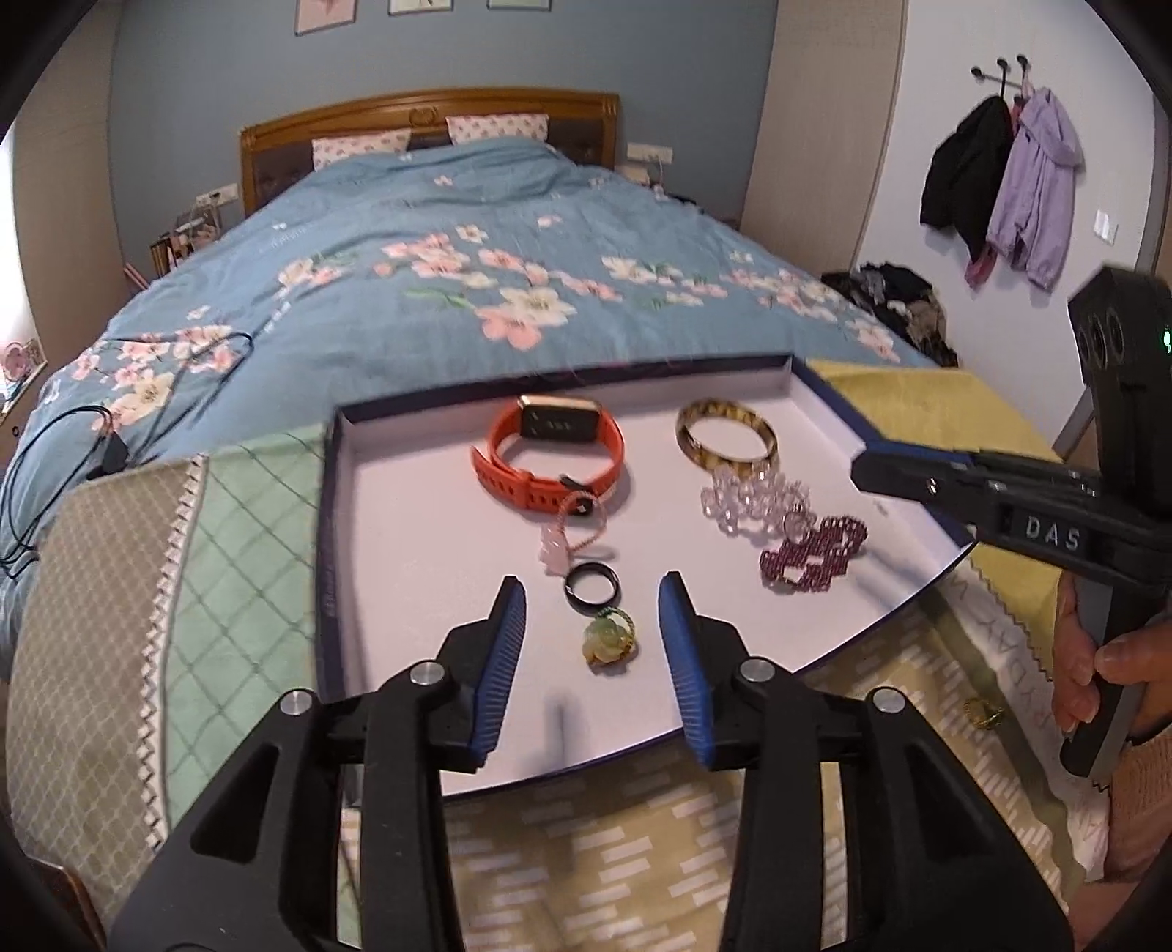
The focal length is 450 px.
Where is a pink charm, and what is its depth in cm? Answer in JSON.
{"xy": [555, 550], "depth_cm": 18.4}
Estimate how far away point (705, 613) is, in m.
0.18
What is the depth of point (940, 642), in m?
0.17
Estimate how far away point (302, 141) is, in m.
1.26
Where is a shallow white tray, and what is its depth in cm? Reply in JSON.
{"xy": [425, 547], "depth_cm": 18.5}
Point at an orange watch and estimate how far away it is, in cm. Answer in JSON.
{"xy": [535, 418], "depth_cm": 22.9}
